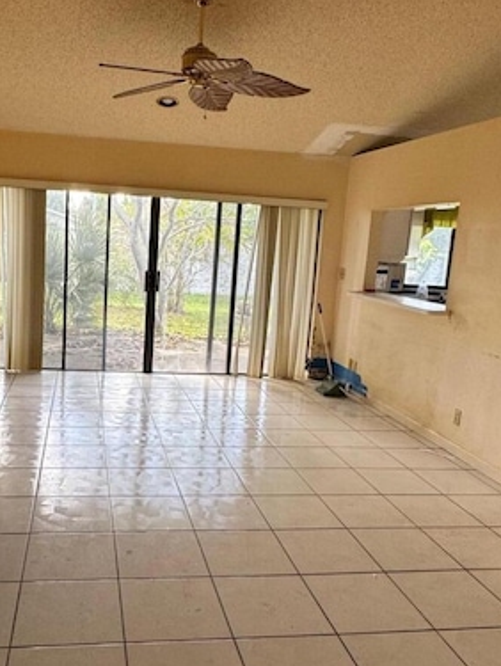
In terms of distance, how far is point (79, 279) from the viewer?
5.79 metres

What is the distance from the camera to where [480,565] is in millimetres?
2699

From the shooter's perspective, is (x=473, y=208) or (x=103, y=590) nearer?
(x=103, y=590)

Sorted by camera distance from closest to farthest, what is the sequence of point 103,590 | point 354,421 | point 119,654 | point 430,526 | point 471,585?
point 119,654 → point 103,590 → point 471,585 → point 430,526 → point 354,421

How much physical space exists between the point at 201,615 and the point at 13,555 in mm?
865

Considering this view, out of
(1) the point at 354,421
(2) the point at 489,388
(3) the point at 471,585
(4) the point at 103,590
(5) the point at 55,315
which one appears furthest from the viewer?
(5) the point at 55,315

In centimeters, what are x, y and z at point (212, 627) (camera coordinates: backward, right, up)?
(-200, -16, -106)

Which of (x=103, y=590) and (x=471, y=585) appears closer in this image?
(x=103, y=590)

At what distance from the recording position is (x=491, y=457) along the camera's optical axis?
12.7ft

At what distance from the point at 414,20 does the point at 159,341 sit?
3943 mm

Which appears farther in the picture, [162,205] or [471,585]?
[162,205]

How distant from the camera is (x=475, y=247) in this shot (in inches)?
161

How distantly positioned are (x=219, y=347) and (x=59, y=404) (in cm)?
260

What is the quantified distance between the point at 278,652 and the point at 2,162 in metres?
4.80

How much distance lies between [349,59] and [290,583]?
11.3 feet

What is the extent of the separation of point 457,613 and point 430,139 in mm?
3583

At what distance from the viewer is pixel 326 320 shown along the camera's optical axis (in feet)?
20.5

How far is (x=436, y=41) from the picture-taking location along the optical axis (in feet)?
12.6

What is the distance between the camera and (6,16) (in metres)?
3.35

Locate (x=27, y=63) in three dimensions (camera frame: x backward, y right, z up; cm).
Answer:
(-385, -164, 194)

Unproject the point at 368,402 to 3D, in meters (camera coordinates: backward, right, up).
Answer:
(-5.46, 1.03, -0.66)

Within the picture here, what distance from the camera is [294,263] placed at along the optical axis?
19.7 feet

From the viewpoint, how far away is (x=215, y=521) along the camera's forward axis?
278 cm
